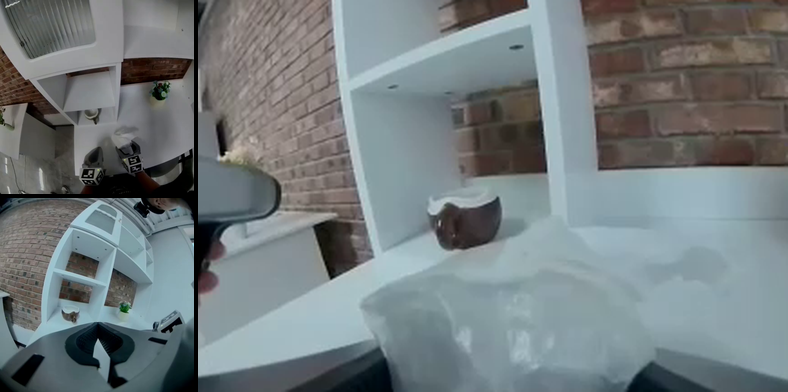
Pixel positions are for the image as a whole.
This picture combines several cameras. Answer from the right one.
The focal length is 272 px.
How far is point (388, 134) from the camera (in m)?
0.379
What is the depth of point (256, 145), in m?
0.686
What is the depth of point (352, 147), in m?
0.340
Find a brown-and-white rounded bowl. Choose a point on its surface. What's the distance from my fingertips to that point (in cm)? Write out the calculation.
Where the fingertips would meet: at (487, 338), depth: about 10.7 cm
Brown-and-white rounded bowl: at (468, 221), depth: about 32.4 cm
Ahead = object depth - fingertip depth = 32.4 - 10.7 = 21.7 cm
Right of the fingertips: about -3.5 cm
Down from the fingertips: about -3.9 cm
Total distance = sqrt(ahead^2 + right^2 + down^2) = sqrt(21.7^2 + (-3.5)^2 + (-3.9)^2) = 22.3 cm
